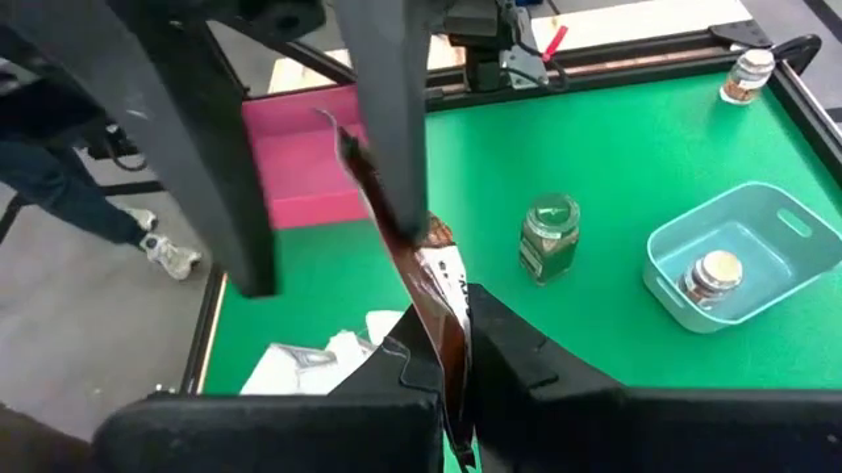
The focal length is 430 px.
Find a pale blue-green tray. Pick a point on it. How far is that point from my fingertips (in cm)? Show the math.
Where the fingertips would meet: at (459, 305), depth ~ 10.9 cm
Pale blue-green tray: at (770, 217), depth ~ 42.9 cm
Ahead = object depth - fingertip depth = 42.9 - 10.9 = 32.0 cm
Right of the fingertips ~ 34.6 cm
Down from the fingertips ~ -3.4 cm
Straight-line distance = sqrt(ahead**2 + right**2 + down**2) = sqrt(32.0**2 + 34.6**2 + (-3.4)**2) = 47.3 cm
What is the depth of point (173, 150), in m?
0.09
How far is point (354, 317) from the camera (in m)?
0.48
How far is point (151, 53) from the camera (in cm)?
8.6
